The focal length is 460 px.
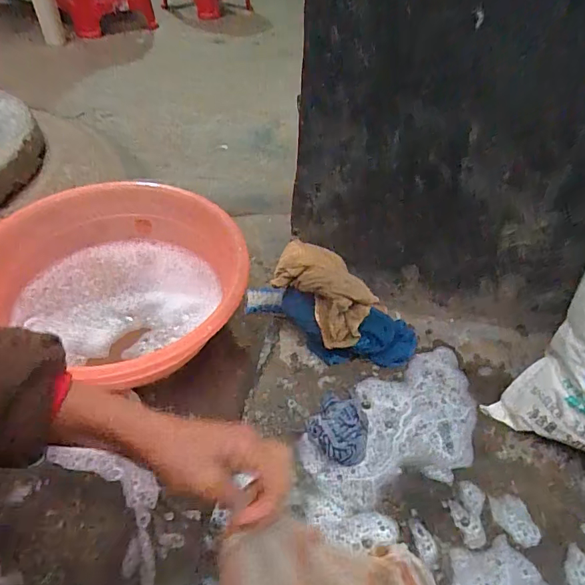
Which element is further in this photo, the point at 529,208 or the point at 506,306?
the point at 506,306

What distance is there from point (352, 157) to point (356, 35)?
0.148m

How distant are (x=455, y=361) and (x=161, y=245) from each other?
23.99 inches

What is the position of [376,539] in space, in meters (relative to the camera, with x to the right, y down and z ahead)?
(0.087, 0.254, 0.475)

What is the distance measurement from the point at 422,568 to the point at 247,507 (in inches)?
8.18

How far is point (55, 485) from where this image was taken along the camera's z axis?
652mm

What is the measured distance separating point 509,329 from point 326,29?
49.8 cm

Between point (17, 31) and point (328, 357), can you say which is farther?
point (17, 31)

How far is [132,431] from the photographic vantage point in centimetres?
34.7

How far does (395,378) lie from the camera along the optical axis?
63.4 cm

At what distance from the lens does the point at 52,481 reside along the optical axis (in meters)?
0.655

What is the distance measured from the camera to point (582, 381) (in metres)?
0.530

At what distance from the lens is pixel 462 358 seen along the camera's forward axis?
0.667m

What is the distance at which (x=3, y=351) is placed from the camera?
331mm

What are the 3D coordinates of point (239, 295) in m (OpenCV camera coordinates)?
(-0.082, 0.005, 0.711)

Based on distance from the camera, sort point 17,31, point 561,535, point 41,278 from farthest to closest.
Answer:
point 17,31 > point 41,278 > point 561,535

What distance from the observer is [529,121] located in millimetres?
509

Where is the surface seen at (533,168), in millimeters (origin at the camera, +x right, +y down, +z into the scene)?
(288, -148, 553)

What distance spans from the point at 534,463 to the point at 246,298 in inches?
17.14

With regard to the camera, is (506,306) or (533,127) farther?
(506,306)

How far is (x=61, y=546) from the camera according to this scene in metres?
0.588

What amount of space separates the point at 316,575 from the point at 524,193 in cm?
48.9

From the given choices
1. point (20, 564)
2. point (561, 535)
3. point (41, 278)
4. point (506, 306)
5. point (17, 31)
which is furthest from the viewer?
point (17, 31)
